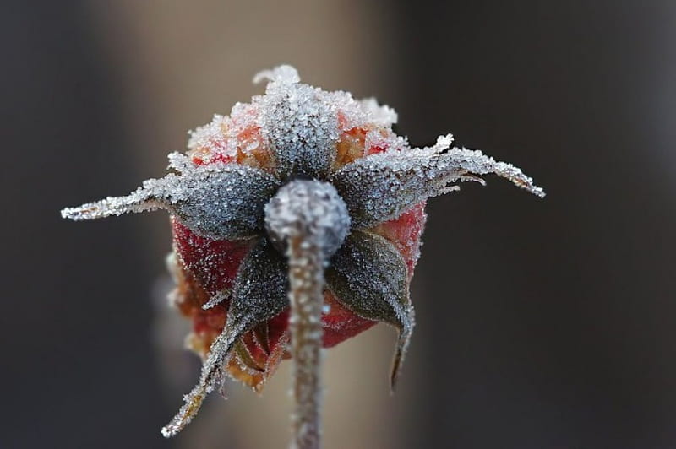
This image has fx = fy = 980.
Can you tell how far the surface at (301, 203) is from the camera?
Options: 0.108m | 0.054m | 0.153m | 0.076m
0.108m
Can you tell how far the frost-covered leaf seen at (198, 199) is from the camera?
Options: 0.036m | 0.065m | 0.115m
0.115m
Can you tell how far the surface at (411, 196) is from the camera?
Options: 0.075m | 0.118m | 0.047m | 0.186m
0.118m
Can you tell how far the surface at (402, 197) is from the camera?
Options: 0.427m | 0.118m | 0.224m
0.118m
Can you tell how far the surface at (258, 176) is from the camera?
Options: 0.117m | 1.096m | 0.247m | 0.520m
0.117m
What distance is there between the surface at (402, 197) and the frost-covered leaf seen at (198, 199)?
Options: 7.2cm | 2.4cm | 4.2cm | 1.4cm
2.4cm
